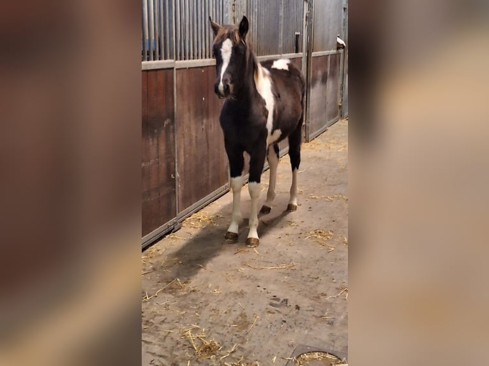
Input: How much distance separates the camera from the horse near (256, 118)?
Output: 431 centimetres
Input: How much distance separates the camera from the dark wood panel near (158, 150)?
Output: 434 centimetres
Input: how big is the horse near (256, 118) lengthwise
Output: 138 centimetres
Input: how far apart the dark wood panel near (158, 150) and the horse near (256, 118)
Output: 63 centimetres
